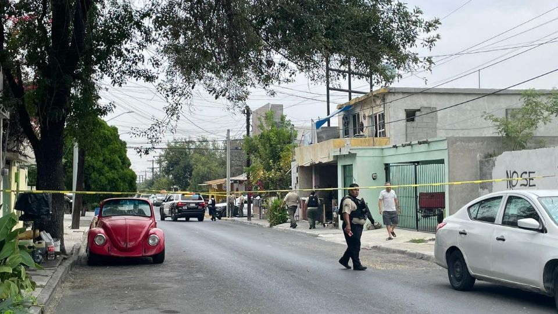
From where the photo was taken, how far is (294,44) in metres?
12.8

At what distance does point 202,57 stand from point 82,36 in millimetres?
3080

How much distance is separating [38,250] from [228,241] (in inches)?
348

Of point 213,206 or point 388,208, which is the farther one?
point 213,206

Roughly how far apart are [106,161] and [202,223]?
32.6ft

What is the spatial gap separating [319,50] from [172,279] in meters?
5.37

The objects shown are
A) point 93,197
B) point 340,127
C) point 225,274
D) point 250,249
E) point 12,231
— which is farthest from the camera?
point 93,197

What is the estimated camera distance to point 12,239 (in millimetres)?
8477

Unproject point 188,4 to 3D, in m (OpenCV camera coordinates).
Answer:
(-1.90, -3.19, 13.45)

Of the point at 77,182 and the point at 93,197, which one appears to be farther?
the point at 93,197

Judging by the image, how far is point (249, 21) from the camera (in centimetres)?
1240

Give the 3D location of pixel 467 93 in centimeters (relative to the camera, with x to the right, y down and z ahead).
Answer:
(903, -306, 3091)

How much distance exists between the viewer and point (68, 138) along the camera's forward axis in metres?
18.4

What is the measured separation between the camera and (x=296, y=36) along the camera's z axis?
12.9m

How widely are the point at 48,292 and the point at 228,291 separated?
2.88m

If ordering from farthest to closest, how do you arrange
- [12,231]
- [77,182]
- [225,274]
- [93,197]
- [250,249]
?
1. [93,197]
2. [77,182]
3. [250,249]
4. [225,274]
5. [12,231]

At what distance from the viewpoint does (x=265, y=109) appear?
2248 inches

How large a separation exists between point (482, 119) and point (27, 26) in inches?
895

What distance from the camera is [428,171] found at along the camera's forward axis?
23.7 meters

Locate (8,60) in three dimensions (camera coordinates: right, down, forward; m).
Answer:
(-6.00, -2.13, 14.27)

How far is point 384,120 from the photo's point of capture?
30578 mm

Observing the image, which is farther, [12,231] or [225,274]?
[225,274]

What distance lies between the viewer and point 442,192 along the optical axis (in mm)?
22688
